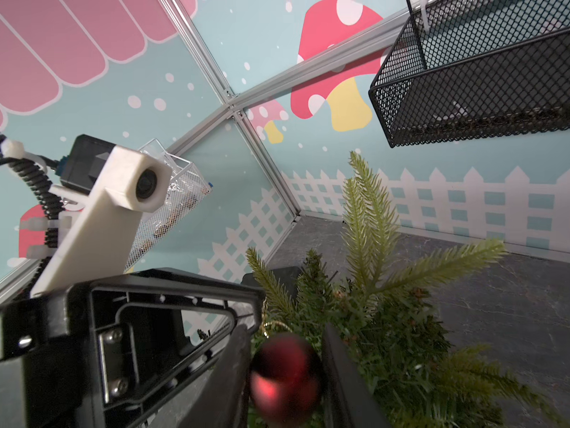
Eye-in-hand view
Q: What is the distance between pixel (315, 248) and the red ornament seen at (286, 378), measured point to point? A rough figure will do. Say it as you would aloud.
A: Sixty-six centimetres
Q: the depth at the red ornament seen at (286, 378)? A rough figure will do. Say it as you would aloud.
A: Seven centimetres
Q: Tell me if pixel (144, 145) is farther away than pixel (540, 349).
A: Yes
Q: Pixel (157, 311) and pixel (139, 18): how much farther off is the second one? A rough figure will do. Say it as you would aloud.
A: Forty-three centimetres
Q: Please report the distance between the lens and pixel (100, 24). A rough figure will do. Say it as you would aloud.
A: Fifty-two centimetres
